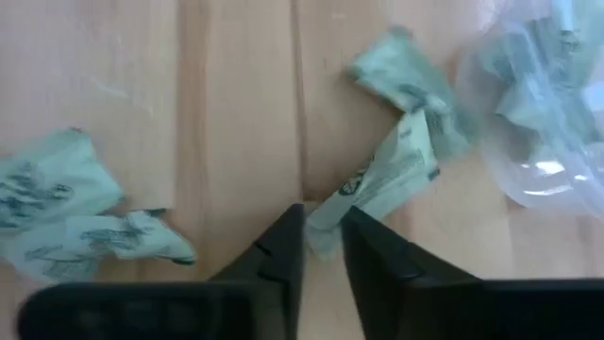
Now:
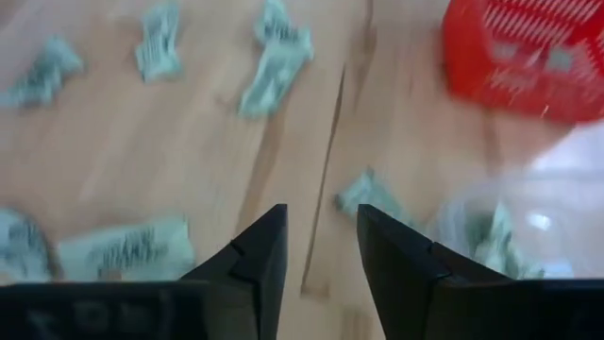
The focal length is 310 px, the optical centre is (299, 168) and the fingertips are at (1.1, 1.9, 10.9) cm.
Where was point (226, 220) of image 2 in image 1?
[157, 117]
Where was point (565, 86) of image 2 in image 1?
out of view
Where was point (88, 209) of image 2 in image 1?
out of view
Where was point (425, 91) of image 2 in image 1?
out of view
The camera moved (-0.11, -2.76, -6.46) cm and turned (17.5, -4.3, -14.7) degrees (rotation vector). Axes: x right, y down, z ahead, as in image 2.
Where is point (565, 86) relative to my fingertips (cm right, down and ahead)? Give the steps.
Match in image 1: out of view, so can't triangulate
Estimated depth ≈ 21.0 cm
Right of the camera ≈ 18.3 cm
Down from the camera ≈ -5.6 cm
From the fingertips = (right, down, depth) - fingertips = (18.3, -5.6, 21.0) - (1.1, 1.9, 10.9) = (17.2, -7.5, 10.1) cm
Between the fingers? no
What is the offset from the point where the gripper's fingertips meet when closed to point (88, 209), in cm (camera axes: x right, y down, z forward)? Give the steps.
Match in image 1: out of view, so can't triangulate
Estimated depth ≈ 16.3 cm
Right of the camera ≈ -11.3 cm
Down from the camera ≈ 2.2 cm
From the fingertips = (right, down, depth) - fingertips = (-11.3, 2.2, 16.3) - (1.1, 1.9, 10.9) = (-12.4, 0.3, 5.4) cm
Between the fingers? no
